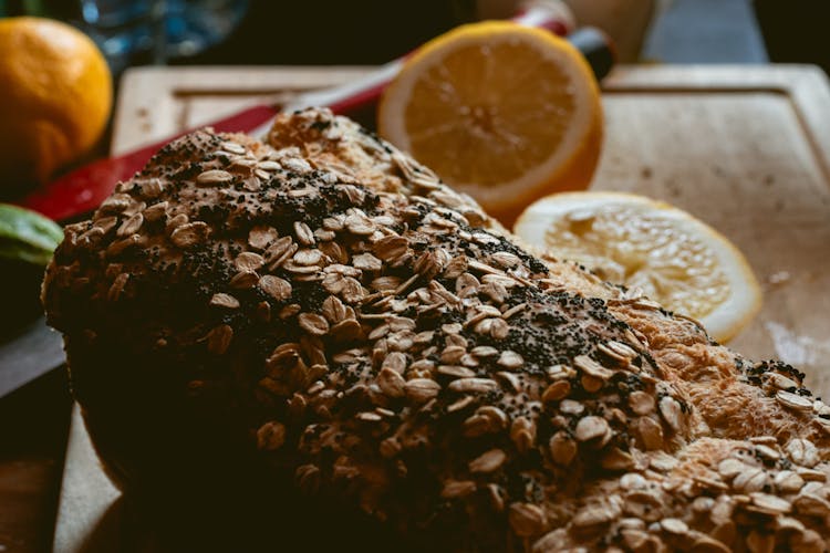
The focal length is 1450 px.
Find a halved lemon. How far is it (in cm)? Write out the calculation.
Location: (649, 254)
Endpoints: (533, 204), (759, 301)
Size in the image = sqrt((759 - 533)^2 + (301 - 204)^2) = 246 px
Actual size: about 6.3 cm
Distance = focal length * actual size / size in the image = 1450 * 6.3 / 246 = 37.1 cm
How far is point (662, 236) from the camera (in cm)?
37.7
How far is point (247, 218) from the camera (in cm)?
30.2
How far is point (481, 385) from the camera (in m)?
0.283
